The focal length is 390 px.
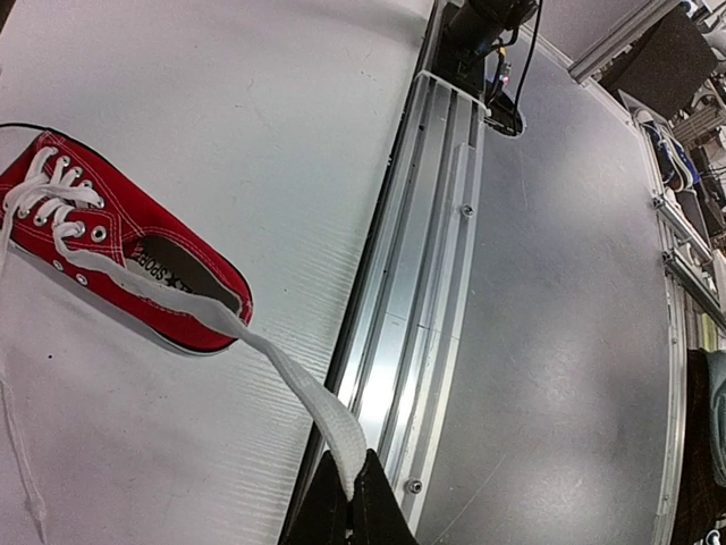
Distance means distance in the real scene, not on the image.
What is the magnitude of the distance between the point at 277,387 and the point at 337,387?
42 mm

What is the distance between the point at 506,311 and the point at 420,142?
0.183m

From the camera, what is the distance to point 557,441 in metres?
0.312

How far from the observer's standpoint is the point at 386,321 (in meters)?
0.288

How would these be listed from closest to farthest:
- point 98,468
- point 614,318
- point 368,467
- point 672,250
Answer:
point 368,467
point 98,468
point 614,318
point 672,250

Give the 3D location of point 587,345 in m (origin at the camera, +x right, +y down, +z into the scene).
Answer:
(0.258, 0.088, 0.367)

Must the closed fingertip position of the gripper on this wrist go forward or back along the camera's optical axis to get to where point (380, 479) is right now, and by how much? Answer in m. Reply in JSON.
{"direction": "back", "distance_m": 0.019}

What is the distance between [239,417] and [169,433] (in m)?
0.049

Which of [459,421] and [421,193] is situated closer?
[459,421]

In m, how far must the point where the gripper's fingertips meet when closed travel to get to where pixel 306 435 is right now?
0.172

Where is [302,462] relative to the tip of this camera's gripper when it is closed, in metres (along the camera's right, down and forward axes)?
(-0.035, 0.084, 0.148)

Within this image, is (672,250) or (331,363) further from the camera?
(672,250)

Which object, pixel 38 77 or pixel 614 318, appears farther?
pixel 614 318

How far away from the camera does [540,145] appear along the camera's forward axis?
45.1 centimetres

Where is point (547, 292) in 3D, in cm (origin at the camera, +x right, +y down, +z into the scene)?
(20.1, 2.8, 36.6)

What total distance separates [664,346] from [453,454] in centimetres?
42.5

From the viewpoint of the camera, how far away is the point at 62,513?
6.54 inches

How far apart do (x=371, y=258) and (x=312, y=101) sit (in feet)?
0.537

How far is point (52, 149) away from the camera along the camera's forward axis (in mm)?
195

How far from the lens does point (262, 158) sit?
1.002 ft

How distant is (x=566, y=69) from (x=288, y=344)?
27.68 inches

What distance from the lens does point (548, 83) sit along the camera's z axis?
1.751 ft

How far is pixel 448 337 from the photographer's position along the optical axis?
0.987 feet

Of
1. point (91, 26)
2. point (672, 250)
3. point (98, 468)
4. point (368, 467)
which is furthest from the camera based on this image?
point (672, 250)

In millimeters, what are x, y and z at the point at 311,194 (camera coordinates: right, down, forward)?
(-34, -58, 311)

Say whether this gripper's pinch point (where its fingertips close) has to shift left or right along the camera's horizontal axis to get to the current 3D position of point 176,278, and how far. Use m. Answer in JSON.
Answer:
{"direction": "left", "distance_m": 0.103}

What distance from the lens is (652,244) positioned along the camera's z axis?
51.1 centimetres
